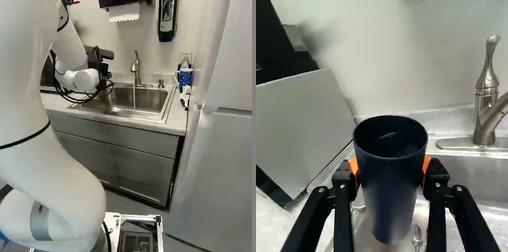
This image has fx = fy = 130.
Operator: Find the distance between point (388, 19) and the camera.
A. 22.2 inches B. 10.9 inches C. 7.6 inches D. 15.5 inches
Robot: D
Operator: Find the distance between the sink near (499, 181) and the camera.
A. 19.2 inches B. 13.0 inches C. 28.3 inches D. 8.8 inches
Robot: B
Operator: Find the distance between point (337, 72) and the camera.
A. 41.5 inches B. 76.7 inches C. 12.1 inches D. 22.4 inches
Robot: D
